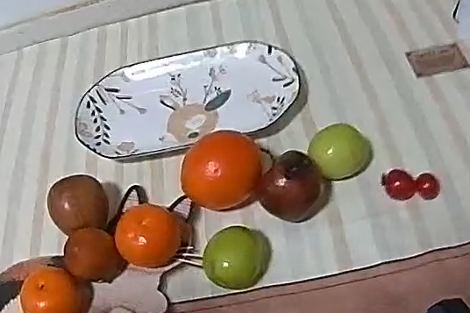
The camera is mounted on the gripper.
[request] Calling sorted(objects, key=lambda o: o.y) on pixel coordinates with y pointing down, which is first, the dark apple or the small brown card located at [440, 60]?
[reply] the small brown card
[request] Looking from the camera, where would a wedge on the dark apple stop it from drifting sideways into the small brown card located at [440, 60], right or left?
[reply] right
[request] Which side edge of the image does the dark apple manage to be nearer to than the small brown card located at [440, 60], left or right?
[reply] left
[request] Measuring distance in pixels from the image's bottom edge, which of the dark apple or the small brown card located at [440, 60] is farther?
[reply] the small brown card
